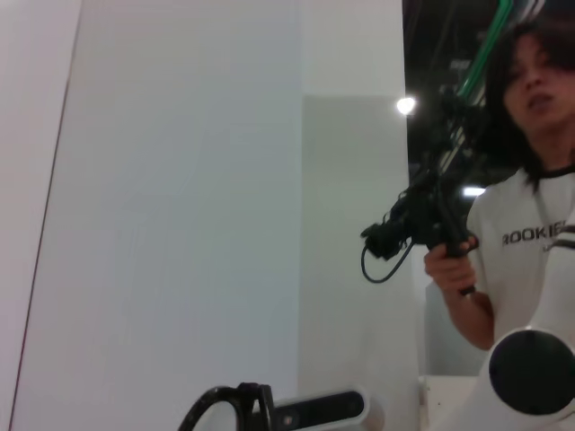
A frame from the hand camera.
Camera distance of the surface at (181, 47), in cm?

95.4 cm.

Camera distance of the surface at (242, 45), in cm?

96.3 cm.

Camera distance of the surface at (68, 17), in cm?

91.2 cm.

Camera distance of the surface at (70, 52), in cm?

92.5 cm.

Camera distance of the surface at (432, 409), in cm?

165.5 cm.

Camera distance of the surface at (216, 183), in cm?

87.2 cm.

